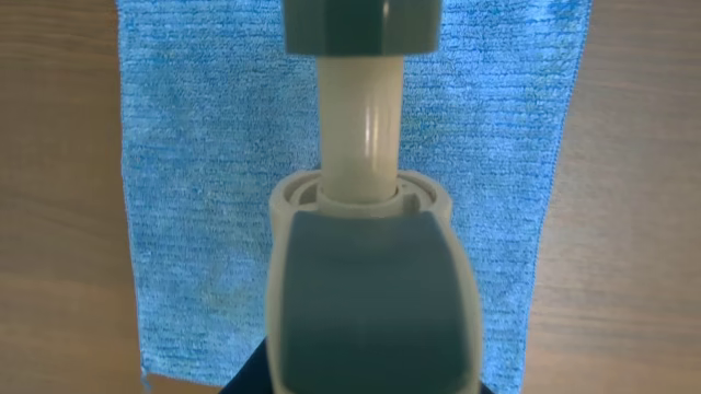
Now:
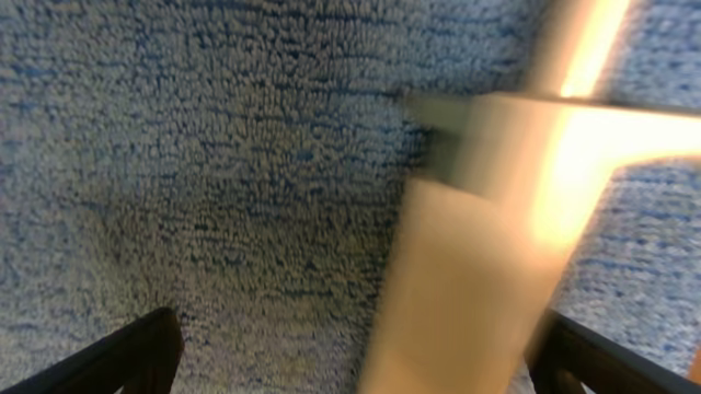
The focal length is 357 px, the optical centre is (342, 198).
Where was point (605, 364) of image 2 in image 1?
on the gripper
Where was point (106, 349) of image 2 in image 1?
on the gripper
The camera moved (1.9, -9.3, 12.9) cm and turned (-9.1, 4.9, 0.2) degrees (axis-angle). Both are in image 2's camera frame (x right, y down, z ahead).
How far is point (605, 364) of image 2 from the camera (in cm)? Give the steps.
In image 1: it moves with the camera, so can't triangulate
Depth ≈ 6.4 cm
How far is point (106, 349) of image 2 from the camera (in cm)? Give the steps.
In image 1: it moves with the camera, so can't triangulate
Depth ≈ 7.5 cm
